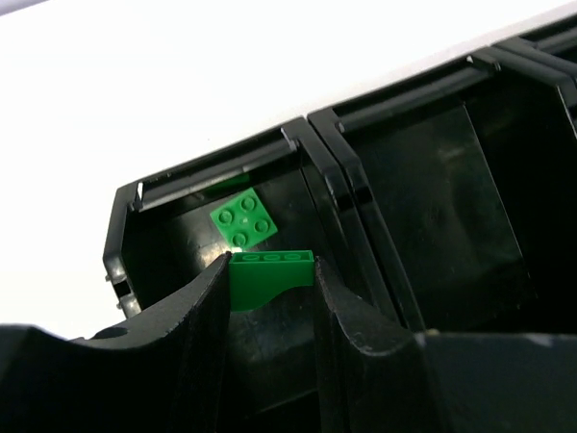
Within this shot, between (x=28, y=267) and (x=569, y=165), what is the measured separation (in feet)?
1.075

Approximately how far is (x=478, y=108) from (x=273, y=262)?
0.187 m

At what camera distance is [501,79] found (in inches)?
8.26

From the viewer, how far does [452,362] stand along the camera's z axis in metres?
0.033

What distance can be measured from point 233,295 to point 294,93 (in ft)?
0.526

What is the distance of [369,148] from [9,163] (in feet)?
0.786

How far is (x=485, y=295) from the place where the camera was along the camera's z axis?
0.256 metres

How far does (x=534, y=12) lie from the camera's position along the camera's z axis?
0.834 ft

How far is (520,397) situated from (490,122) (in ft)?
0.791

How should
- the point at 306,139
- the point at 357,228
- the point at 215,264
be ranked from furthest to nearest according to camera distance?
the point at 306,139 > the point at 357,228 > the point at 215,264

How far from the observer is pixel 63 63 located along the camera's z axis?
24.4cm

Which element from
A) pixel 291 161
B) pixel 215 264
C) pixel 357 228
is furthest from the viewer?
pixel 291 161

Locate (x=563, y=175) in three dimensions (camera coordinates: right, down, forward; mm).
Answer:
(143, -21, 195)

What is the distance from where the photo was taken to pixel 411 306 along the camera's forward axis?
0.177m

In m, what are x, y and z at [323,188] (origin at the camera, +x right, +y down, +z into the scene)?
(0.017, -0.014, 0.185)

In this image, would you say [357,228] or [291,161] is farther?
[291,161]

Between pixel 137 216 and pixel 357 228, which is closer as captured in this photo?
pixel 357 228

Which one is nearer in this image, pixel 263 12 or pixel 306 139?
pixel 306 139

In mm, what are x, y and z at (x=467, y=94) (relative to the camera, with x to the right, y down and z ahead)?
(109, -74, 227)

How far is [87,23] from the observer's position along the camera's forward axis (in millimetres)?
244

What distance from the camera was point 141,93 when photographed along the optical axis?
0.811ft

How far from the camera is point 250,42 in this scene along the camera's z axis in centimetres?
24.8

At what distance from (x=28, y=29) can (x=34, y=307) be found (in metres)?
0.184
